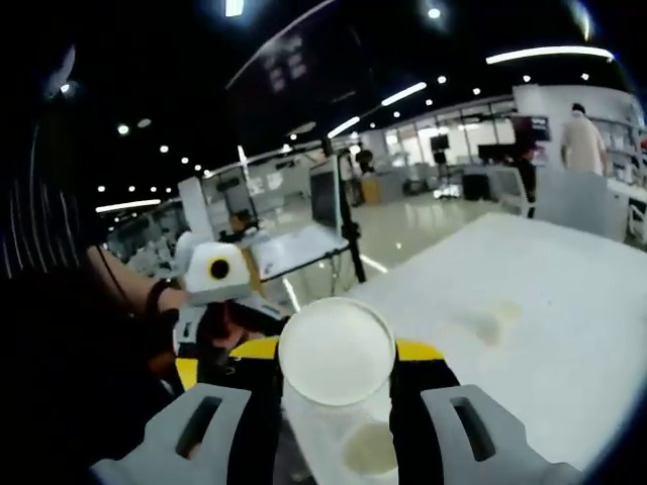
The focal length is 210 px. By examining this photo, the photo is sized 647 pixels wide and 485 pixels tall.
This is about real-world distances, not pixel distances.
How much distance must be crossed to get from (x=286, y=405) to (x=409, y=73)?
4.649 metres

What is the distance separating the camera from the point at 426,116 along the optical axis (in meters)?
4.780

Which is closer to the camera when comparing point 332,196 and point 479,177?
point 332,196

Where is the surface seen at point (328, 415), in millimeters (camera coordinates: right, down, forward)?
(-11, 291, 283)

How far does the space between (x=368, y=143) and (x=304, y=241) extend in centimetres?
550.7

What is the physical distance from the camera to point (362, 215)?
4903 millimetres

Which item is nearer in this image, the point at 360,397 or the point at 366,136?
the point at 360,397

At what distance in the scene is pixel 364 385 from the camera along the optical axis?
7.7 cm

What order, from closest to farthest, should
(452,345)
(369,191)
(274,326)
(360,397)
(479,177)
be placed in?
(360,397) → (274,326) → (452,345) → (479,177) → (369,191)

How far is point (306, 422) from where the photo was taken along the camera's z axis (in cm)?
27.3

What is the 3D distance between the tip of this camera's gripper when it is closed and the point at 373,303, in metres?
0.459

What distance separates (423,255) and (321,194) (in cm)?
42.4

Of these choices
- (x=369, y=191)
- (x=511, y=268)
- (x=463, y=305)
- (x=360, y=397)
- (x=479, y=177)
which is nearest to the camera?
(x=360, y=397)

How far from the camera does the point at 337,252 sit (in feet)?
1.956

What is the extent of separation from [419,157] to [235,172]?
517.6 centimetres

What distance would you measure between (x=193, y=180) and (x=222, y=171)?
1.016 m

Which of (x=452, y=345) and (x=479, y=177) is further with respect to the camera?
(x=479, y=177)

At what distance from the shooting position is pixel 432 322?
430 mm

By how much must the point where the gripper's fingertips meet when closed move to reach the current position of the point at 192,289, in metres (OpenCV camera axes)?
(-0.163, -0.009, 0.062)

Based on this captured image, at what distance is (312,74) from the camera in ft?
1.412

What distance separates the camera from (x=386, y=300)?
0.561 meters

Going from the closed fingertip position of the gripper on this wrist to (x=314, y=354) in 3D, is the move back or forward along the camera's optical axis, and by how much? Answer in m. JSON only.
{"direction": "back", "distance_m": 0.043}

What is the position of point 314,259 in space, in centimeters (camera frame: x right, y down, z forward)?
(-5.3, 3.6, 58.9)

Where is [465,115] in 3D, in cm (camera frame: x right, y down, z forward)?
(343.3, -341.7, 407.2)

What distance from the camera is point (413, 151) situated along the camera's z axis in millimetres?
5243

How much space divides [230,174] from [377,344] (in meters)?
6.425

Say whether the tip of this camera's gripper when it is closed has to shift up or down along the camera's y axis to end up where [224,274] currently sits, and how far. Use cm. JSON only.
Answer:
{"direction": "up", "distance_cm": 2.4}
